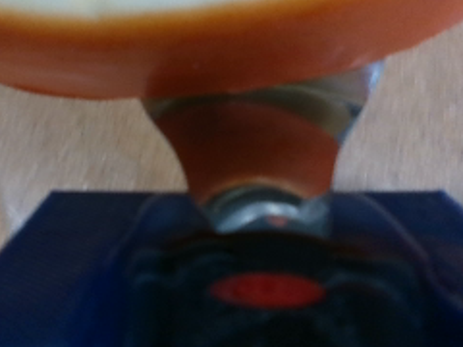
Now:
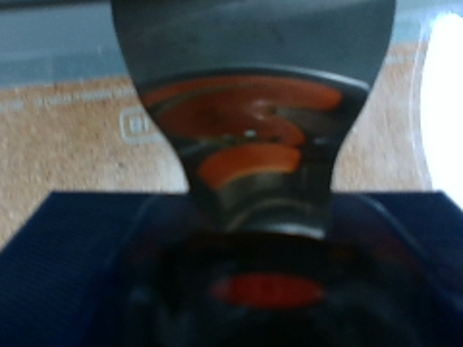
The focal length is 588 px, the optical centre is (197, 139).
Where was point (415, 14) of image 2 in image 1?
out of view
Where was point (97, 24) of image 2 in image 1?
out of view
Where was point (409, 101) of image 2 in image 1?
out of view
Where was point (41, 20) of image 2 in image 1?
out of view
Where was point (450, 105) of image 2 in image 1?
out of view
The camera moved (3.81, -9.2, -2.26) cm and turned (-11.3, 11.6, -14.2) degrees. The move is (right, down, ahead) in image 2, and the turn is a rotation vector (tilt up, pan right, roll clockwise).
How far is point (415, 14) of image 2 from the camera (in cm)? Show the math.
Match in image 1: out of view, so can't triangulate
Depth by eye ≈ 20.0 cm
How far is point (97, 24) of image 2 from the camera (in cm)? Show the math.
Match in image 1: out of view, so can't triangulate
Depth by eye ≈ 18.0 cm
